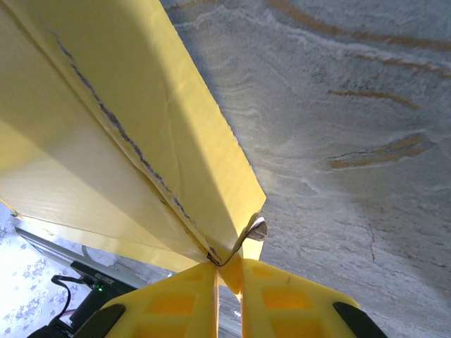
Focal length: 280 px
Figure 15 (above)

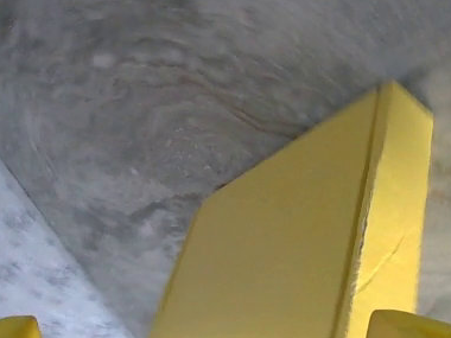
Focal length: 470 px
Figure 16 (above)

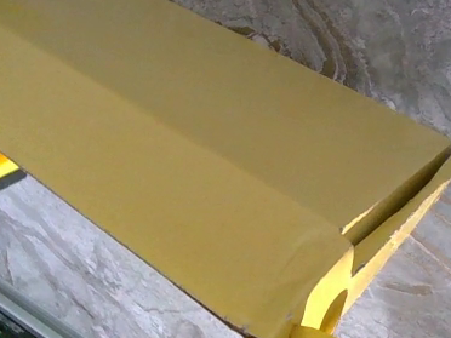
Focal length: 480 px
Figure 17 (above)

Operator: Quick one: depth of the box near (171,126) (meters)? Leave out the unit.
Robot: 0.131
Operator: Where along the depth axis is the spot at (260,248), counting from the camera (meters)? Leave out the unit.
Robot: 0.105
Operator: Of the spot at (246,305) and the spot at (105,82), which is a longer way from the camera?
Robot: spot at (105,82)
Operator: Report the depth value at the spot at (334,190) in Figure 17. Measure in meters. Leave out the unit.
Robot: 0.123
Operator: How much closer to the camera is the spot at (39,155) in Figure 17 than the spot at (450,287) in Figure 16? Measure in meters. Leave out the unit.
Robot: 0.140
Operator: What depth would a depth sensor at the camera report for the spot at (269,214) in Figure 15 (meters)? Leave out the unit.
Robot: 0.108
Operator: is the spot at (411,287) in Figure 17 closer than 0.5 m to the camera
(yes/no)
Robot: Yes
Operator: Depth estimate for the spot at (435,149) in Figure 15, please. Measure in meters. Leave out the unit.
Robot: 0.062
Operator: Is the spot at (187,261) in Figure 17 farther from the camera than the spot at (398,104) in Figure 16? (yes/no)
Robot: No
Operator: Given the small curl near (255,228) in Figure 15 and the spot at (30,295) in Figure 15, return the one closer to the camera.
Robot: small curl near (255,228) in Figure 15
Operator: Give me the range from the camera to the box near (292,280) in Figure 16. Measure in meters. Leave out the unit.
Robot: 0.203
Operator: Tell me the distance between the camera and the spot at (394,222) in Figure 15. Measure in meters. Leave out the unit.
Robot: 0.081
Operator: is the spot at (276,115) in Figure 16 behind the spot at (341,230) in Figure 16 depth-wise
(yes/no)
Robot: Yes
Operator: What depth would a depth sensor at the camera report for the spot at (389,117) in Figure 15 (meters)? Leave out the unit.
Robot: 0.061
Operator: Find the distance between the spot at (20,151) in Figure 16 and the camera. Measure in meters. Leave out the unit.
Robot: 0.661
